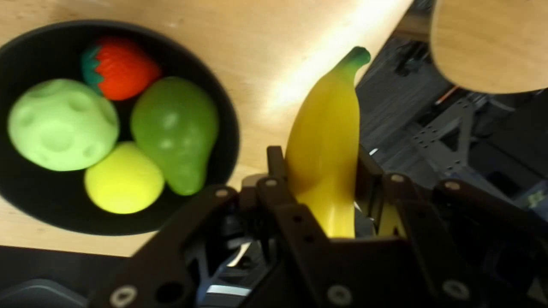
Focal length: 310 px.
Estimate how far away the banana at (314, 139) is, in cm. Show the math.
Physical span ≈ 3.4 cm
Edges: (289, 137), (359, 143)
Span in pixels = sqrt((359 - 289)^2 + (143 - 137)^2) = 70 px
Depth = focal length * physical span / span in pixels = 310 * 3.4 / 70 = 15.1 cm
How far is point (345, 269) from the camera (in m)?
0.074
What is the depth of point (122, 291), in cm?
7.4
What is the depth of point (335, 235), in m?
0.142
